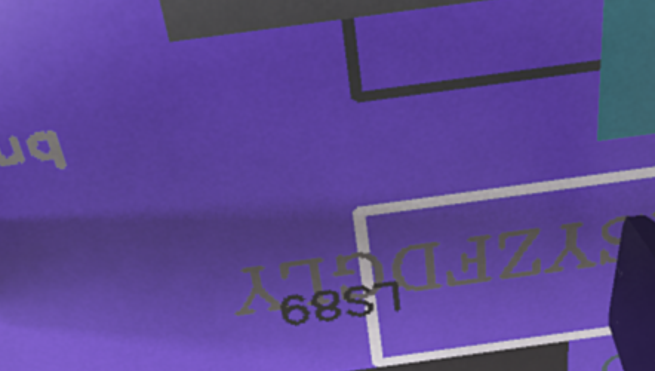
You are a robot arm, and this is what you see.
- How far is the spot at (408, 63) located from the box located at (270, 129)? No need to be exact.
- It comes to 2 cm.
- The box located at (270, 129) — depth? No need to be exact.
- About 11 cm.
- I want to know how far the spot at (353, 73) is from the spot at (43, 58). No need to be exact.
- My estimate is 4 cm.
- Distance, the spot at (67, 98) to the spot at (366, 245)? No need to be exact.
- Approximately 4 cm.
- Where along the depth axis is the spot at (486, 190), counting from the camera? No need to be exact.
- About 12 cm.
